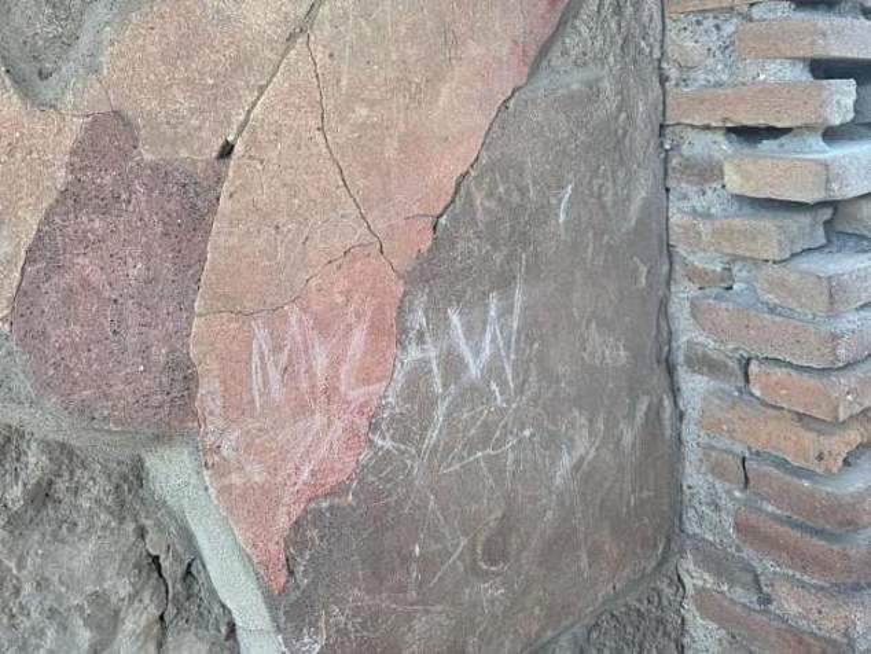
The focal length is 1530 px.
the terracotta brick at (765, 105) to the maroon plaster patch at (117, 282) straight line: 0.72m
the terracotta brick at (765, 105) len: 0.20m
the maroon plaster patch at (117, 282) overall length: 0.26m
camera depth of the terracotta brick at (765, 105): 1.63m
